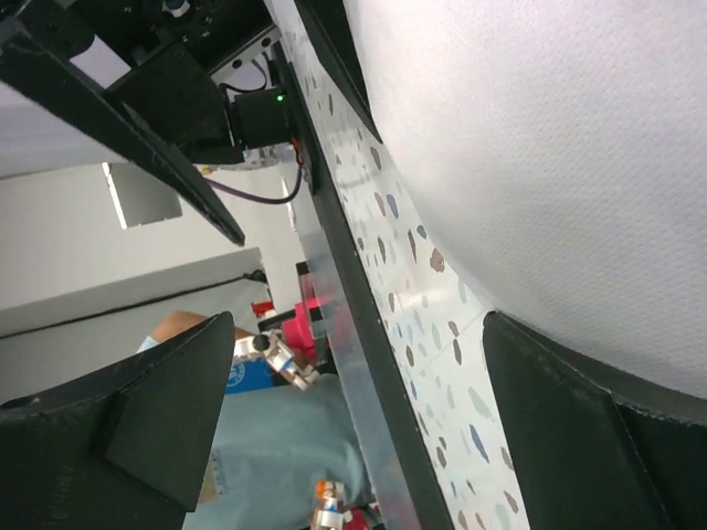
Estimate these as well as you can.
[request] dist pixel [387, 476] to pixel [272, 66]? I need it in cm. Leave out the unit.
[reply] 52.7
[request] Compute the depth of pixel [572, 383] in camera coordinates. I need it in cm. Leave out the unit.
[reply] 8.8
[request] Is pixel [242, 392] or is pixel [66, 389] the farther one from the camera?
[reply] pixel [242, 392]
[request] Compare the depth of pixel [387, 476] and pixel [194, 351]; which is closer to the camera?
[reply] pixel [194, 351]
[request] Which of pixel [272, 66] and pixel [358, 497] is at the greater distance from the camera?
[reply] pixel [358, 497]
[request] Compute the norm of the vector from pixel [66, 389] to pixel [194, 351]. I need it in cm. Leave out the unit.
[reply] 3.4
